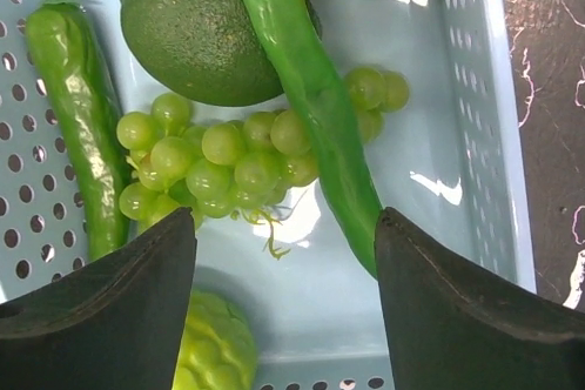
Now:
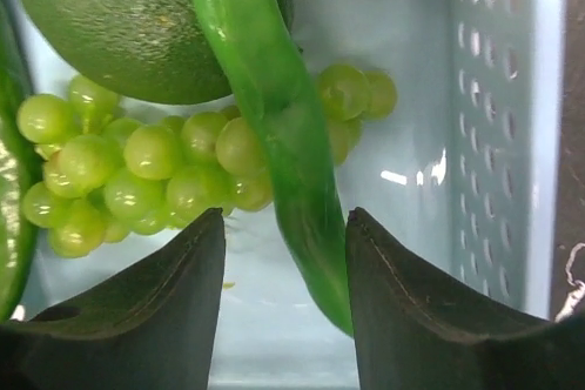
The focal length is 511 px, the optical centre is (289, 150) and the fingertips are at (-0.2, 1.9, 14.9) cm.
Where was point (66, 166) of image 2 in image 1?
[156, 161]
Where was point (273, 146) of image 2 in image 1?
[314, 123]
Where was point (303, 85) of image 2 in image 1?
[334, 78]
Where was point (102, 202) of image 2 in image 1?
[184, 190]
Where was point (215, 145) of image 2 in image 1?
[269, 134]
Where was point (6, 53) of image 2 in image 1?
[105, 85]
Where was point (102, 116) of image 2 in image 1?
[178, 128]
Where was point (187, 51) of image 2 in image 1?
[247, 59]
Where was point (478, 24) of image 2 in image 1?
[460, 21]
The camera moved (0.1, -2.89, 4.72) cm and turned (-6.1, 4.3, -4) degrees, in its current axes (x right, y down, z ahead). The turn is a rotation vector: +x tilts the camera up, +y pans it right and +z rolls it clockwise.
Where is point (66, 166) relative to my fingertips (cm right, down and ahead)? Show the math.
Match in image 1: (156, 161)
Lens distortion: small
With the camera's turn undone = (156, 161) rotated by (6.1, -4.3, 4) degrees = (115, 95)
Shift in y = 95 − 166 = -71 px
Pixels from centre = 95 − 150 = -55 px
Depth = (focal length × move down − pixels from centre × move ahead) ÷ shift = (511 × (-2.89) − (-55) × 4.72) ÷ (-71) = (-1476.79 − (-259.6)) ÷ (-71) = -1217.19 ÷ (-71) = 17.1 cm
Right of the camera = (x − centre x) × depth ÷ focal length = (66 − 289) × 17.1 ÷ 511 = -7.5 cm
Down from the camera = (y − centre y) × depth ÷ focal length = (166 − 150) × 17.1 ÷ 511 = 0.5 cm
Offset = (right, down, depth) − fingertips = (-7.5, 0.5, 17.1) − (-0.2, 1.9, 14.9) = (-7.3, -1.4, 2.2) cm
Would closing now pinch that exact spot? no
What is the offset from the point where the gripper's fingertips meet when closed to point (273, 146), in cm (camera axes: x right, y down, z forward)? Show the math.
Match in image 1: (314, 123)
Lens distortion: small
With the camera's turn undone = (314, 123) rotated by (6.1, -4.3, 4) degrees = (279, 68)
Shift in y = 68 − 146 = -78 px
Pixels from centre = 68 − 150 = -82 px
Depth = (focal length × move down − pixels from centre × move ahead) ÷ shift = (511 × (-2.89) − (-82) × 4.72) ÷ (-78) = (-1476.79 − (-387.04)) ÷ (-78) = -1089.75 ÷ (-78) = 14.0 cm
Right of the camera = (x − centre x) × depth ÷ focal length = (273 − 289) × 14.0 ÷ 511 = -0.4 cm
Down from the camera = (y − centre y) × depth ÷ focal length = (146 − 150) × 14.0 ÷ 511 = -0.1 cm
Offset = (right, down, depth) − fingertips = (-0.4, -0.1, 14.0) − (-0.2, 1.9, 14.9) = (-0.2, -2.0, -0.9) cm
Would closing now pinch that exact spot? no
